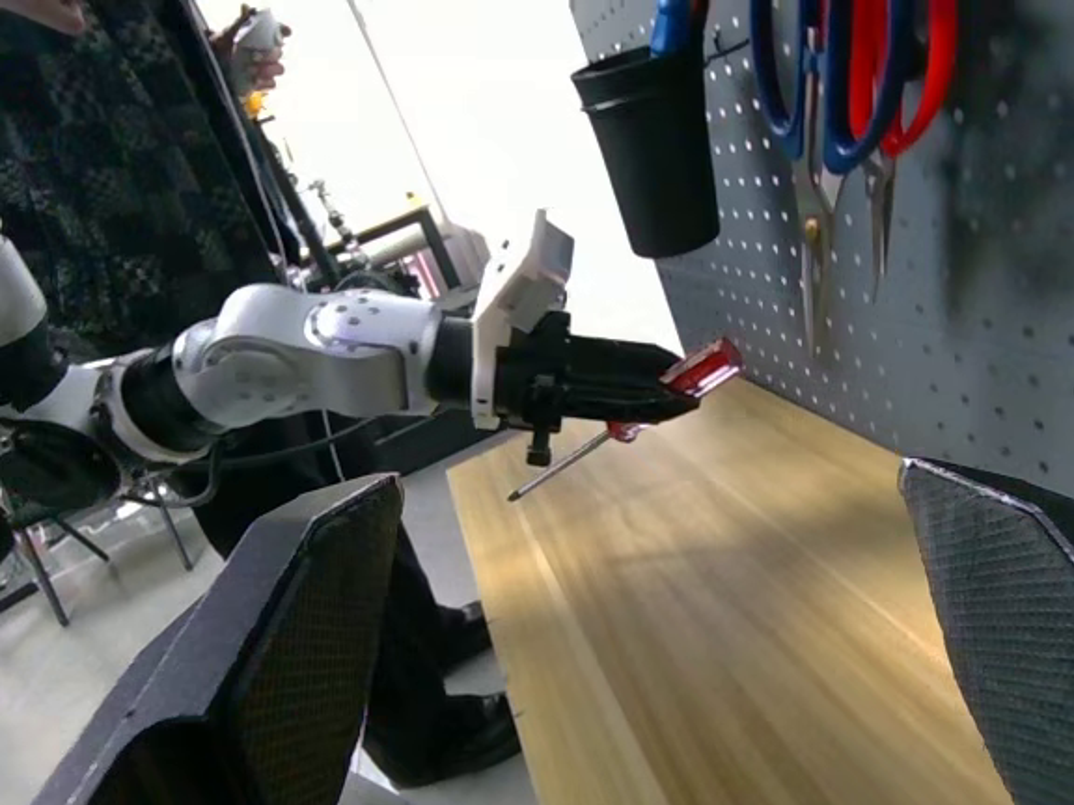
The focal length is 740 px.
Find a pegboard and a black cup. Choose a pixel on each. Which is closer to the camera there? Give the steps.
Pegboard: at (1020, 343), depth ≈ 33.5 cm
Black cup: at (644, 103), depth ≈ 42.0 cm
Compare the depths: 33.5 < 42.0
Closer: pegboard
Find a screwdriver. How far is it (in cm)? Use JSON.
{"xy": [715, 364], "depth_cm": 41.0}
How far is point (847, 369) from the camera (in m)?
0.498
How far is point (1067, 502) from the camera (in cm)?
7.6
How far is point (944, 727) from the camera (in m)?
0.294
